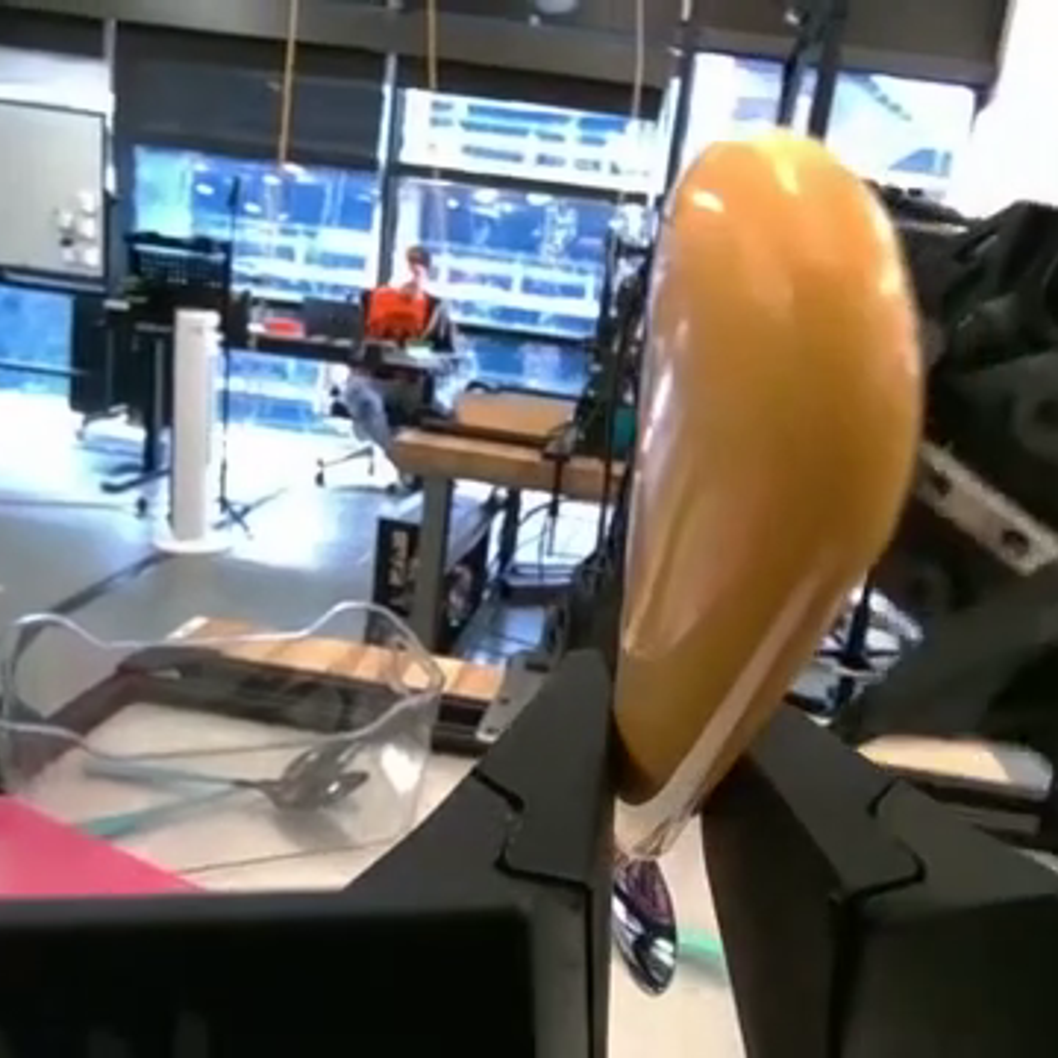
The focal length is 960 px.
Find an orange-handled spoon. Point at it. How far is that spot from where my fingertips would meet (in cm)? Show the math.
Where the fingertips would meet: at (656, 705), depth ≈ 11.0 cm
Orange-handled spoon: at (750, 442), depth ≈ 5.8 cm
Forward = object depth − fingertip depth = 5.8 − 11.0 = -5.2 cm
Right of the fingertips ≈ 0.1 cm
Down from the fingertips ≈ -2.5 cm
Total distance = √(forward² + right² + down²) = √((-5.2)² + 0.1² + (-2.5)²) = 5.8 cm
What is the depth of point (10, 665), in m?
0.575
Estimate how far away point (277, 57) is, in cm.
439.3
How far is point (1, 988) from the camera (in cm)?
3.6
